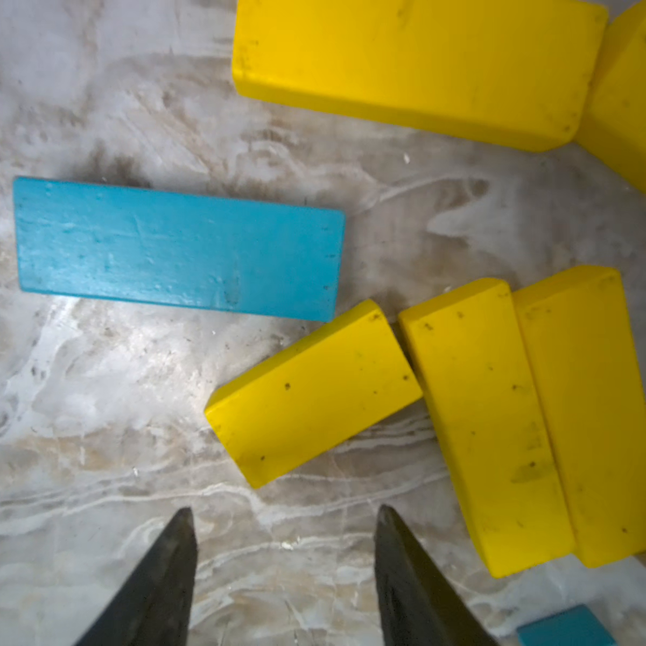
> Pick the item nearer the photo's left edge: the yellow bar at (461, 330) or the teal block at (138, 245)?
the teal block
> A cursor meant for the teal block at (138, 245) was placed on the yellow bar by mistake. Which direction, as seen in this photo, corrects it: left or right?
left
